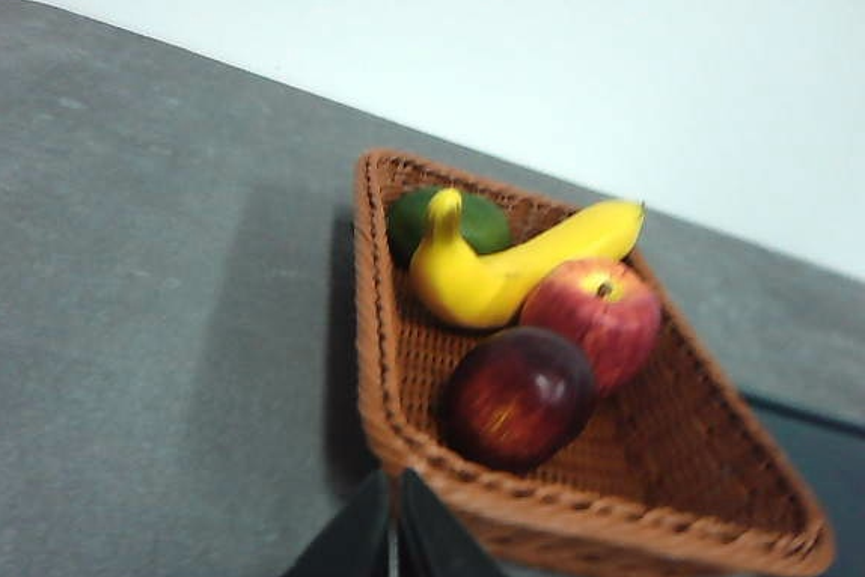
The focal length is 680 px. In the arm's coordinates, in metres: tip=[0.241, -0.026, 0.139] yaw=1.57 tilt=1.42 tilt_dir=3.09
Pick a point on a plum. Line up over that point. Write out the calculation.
Plum: pixel (514, 395)
Where the gripper would land: below the picture
Gap right in the picture ≈ 0.073 m
Gap up in the picture ≈ 0.144 m
Picture right, in the arm's axes = (cos(yaw), sin(yaw)) = (cos(1.57), sin(1.57)) = (0.001, 1.000)
Picture up, in the arm's axes = (-sin(yaw), cos(yaw)) = (-1.000, 0.001)
Move = gap right × picture right + gap up × picture up = 0.073 × (0.001, 1.000) + 0.144 × (-1.000, 0.001) = (-0.144, 0.073) m
New position = tip + move = (0.241, -0.026) + (-0.144, 0.073) = (0.097, 0.047) m
Distance to move = √((-0.144)² + 0.073²) = 0.161 m
Lined up before moving (within 0.02 m)? 0.161 ≥ 0.02, so no
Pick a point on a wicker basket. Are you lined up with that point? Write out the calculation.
Wicker basket: pixel (653, 528)
Where the gripper would land: below the picture
Gap right in the picture ≈ 0.122 m
Gap up in the picture ≈ 0.091 m
Picture right, in the arm's axes = (cos(yaw), sin(yaw)) = (cos(1.57), sin(1.57)) = (0.001, 1.000)
Picture up, in the arm's axes = (-sin(yaw), cos(yaw)) = (-1.000, 0.001)
Move = gap right × picture right + gap up × picture up = 0.122 × (0.001, 1.000) + 0.091 × (-1.000, 0.001) = (-0.091, 0.122) m
New position = tip + move = (0.241, -0.026) + (-0.091, 0.122) = (0.150, 0.096) m
Distance to move = √((-0.091)² + 0.122²) = 0.152 m
Lined up (within 0.02 m)? 0.152 ≥ 0.02, so no
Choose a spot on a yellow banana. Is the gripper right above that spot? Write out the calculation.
Yellow banana: pixel (502, 273)
Where the gripper would land: below the picture
Gap right in the picture ≈ 0.080 m
Gap up in the picture ≈ 0.250 m
Picture right, in the arm's axes = (cos(yaw), sin(yaw)) = (cos(1.57), sin(1.57)) = (0.001, 1.000)
Picture up, in the arm's axes = (-sin(yaw), cos(yaw)) = (-1.000, 0.001)
Move = gap right × picture right + gap up × picture up = 0.080 × (0.001, 1.000) + 0.250 × (-1.000, 0.001) = (-0.250, 0.080) m
New position = tip + move = (0.241, -0.026) + (-0.250, 0.080) = (-0.009, 0.054) m
Distance to move = √((-0.250)² + 0.080²) = 0.262 m
Lined up (within 0.02 m)? 0.262 ≥ 0.02, so no
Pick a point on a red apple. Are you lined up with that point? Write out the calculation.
Red apple: pixel (599, 318)
Where the gripper would land: below the picture
Gap right in the picture ≈ 0.121 m
Gap up in the picture ≈ 0.207 m
Picture right, in the arm's axes = (cos(yaw), sin(yaw)) = (cos(1.57), sin(1.57)) = (0.001, 1.000)
Picture up, in the arm's axes = (-sin(yaw), cos(yaw)) = (-1.000, 0.001)
Move = gap right × picture right + gap up × picture up = 0.121 × (0.001, 1.000) + 0.207 × (-1.000, 0.001) = (-0.207, 0.121) m
New position = tip + move = (0.241, -0.026) + (-0.207, 0.121) = (0.034, 0.095) m
Distance to move = √((-0.207)² + 0.121²) = 0.240 m
Lined up (within 0.02 m)? 0.240 ≥ 0.02, so no
